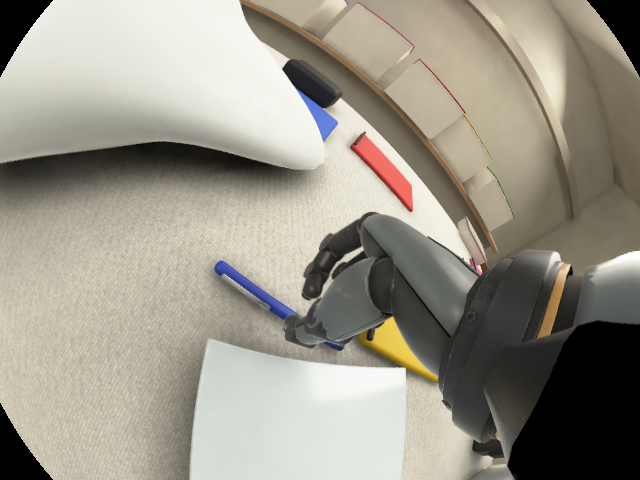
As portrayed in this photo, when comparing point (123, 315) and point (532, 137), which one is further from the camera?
point (532, 137)

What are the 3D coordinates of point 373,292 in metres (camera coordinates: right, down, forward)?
(0.022, 0.021, 0.084)

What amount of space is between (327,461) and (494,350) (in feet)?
0.580

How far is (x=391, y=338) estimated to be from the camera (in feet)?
0.837

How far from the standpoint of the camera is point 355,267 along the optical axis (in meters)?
0.094

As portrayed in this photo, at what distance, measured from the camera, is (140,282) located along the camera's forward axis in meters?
0.127

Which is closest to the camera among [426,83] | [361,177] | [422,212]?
[361,177]

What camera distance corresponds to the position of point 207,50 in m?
0.123

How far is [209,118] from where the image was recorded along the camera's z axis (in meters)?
0.136

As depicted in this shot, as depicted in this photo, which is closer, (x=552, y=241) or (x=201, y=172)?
(x=201, y=172)

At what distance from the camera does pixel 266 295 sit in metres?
0.185

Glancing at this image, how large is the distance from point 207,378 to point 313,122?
32.4 centimetres

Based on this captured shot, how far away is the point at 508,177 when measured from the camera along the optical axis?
1.526 m

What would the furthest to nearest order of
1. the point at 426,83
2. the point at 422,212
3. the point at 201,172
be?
the point at 426,83, the point at 422,212, the point at 201,172

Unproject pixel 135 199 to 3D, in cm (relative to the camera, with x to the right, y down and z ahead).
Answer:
(-17.2, -3.8, 14.8)

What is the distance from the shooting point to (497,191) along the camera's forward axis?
39.50 inches

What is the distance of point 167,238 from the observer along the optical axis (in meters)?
0.157

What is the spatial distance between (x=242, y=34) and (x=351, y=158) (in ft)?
1.143

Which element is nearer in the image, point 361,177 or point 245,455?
point 245,455

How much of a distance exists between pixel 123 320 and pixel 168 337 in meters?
0.039

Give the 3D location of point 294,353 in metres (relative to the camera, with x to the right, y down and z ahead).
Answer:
(-0.024, 0.107, 0.184)

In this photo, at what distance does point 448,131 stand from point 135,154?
4.386 ft

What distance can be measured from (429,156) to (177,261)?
137.3 cm
